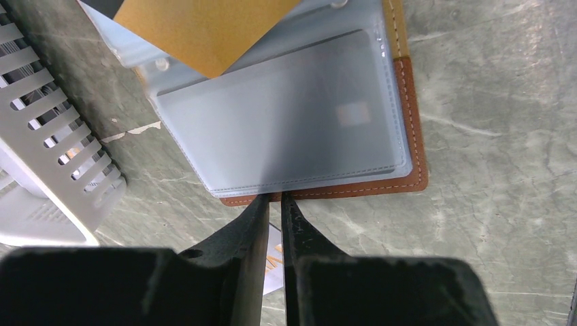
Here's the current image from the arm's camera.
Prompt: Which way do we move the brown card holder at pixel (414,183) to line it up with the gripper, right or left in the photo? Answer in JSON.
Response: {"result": "left"}

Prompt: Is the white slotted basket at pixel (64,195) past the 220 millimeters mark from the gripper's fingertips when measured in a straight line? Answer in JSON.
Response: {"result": false}

